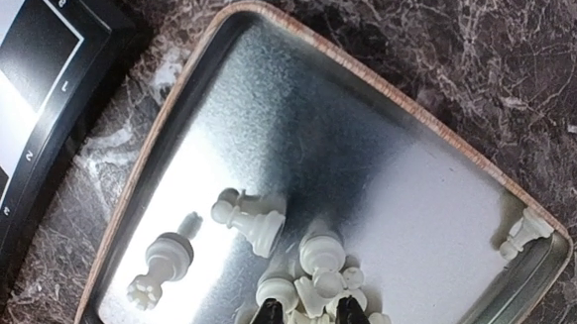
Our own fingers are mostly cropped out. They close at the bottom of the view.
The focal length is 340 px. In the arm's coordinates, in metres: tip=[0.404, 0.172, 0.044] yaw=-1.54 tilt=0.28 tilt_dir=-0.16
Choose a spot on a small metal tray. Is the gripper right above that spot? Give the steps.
Small metal tray: pixel (272, 112)
Where the gripper would land: (306, 279)
Error right in the picture ≈ -0.010 m
Error up in the picture ≈ 0.057 m
Picture right, in the arm's axes = (cos(yaw), sin(yaw)) = (cos(-1.54), sin(-1.54)) = (0.031, -1.000)
Picture up, in the arm's axes = (-sin(yaw), cos(yaw)) = (1.000, 0.031)
Move = error right × picture right + error up × picture up = -0.010 × (0.031, -1.000) + 0.057 × (1.000, 0.031) = (0.057, 0.012) m
Target = tip + move = (0.404, 0.172) + (0.057, 0.012) = (0.461, 0.184) m
Distance to move = √(0.057² + 0.012²) = 0.058 m
Lined up (within 0.02 m)? 0.058 ≥ 0.02, so no
